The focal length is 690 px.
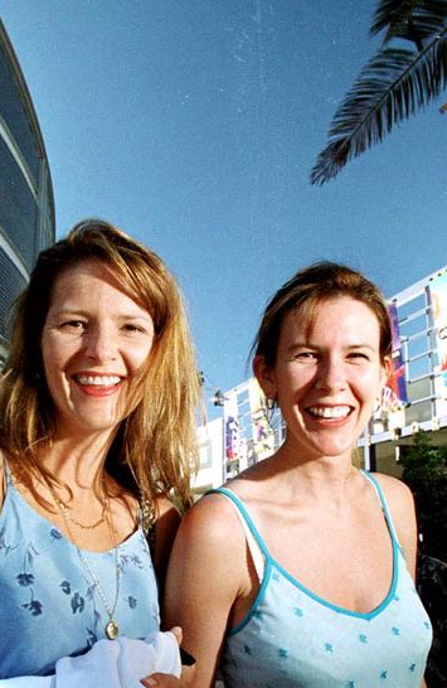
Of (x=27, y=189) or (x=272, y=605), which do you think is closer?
(x=272, y=605)

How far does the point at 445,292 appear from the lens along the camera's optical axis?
14.1 m

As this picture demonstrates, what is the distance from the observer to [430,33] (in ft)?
15.7

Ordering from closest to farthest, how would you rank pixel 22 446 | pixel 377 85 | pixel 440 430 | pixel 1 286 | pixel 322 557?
1. pixel 22 446
2. pixel 322 557
3. pixel 377 85
4. pixel 1 286
5. pixel 440 430

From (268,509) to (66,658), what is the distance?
62cm

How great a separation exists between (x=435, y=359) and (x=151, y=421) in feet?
44.5

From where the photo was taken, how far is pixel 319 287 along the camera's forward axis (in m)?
1.54

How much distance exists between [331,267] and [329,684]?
887 mm

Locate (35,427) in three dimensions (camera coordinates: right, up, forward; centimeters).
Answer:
(-34, -16, 125)

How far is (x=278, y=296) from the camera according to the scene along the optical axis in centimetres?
159

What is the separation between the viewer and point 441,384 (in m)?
14.1

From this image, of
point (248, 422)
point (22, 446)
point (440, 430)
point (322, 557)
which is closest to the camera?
point (22, 446)

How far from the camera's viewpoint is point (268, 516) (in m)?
1.44

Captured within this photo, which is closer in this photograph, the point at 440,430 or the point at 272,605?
the point at 272,605

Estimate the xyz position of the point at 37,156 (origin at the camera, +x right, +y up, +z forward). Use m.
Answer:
(-4.33, 4.24, 16.75)

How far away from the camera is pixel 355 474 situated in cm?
169

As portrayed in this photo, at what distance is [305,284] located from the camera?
5.14 ft

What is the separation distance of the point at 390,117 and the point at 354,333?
3.93m

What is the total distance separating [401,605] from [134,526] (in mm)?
567

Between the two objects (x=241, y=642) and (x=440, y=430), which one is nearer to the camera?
(x=241, y=642)

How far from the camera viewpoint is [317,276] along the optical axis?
1579 mm

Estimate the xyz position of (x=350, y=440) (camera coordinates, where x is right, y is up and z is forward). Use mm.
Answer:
(279, -215, 1518)

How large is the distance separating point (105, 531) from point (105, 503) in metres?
0.07
